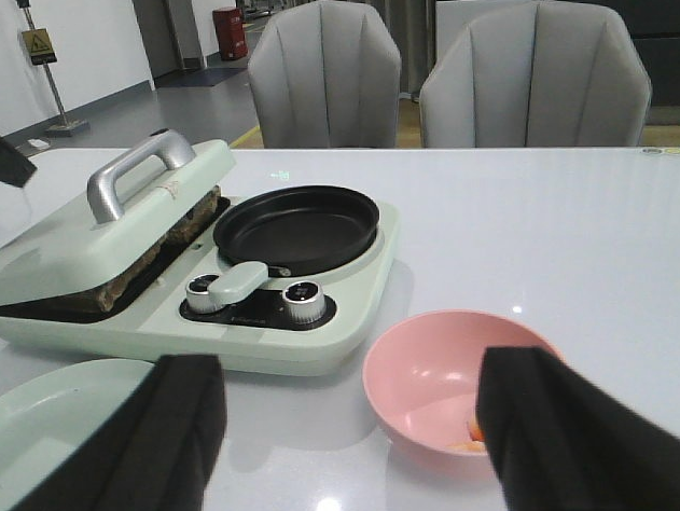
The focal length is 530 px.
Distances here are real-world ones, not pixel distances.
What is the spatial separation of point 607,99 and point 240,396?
40.56 inches

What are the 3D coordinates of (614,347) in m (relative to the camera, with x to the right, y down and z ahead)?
(0.224, 0.075, 0.439)

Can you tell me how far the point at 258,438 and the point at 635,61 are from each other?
1.07 metres

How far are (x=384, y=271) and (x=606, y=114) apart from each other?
881mm

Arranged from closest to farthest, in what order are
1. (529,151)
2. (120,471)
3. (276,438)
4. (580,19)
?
(120,471), (276,438), (529,151), (580,19)

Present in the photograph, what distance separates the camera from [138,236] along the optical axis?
43.5 cm

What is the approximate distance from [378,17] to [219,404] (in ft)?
5.78

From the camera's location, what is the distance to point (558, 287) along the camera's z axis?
0.52 metres

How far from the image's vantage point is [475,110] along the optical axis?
1.26 meters

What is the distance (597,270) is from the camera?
0.54m

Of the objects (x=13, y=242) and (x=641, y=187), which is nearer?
(x=13, y=242)

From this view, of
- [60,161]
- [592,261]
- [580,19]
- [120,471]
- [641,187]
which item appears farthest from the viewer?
[580,19]

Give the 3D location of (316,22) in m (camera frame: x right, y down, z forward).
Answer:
(-0.077, -0.754, 1.707)

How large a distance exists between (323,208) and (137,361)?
0.25 metres

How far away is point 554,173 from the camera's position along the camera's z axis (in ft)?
2.47

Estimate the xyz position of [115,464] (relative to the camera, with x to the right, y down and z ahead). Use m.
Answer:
(-0.031, 0.029, 0.075)

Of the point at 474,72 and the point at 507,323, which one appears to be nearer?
the point at 507,323

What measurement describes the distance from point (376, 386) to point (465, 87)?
1.03 m

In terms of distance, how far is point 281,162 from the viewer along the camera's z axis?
90.0 cm

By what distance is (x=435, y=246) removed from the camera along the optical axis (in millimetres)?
608

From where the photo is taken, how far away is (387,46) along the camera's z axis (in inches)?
63.29

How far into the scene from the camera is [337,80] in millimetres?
1735

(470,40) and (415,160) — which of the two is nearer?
(415,160)
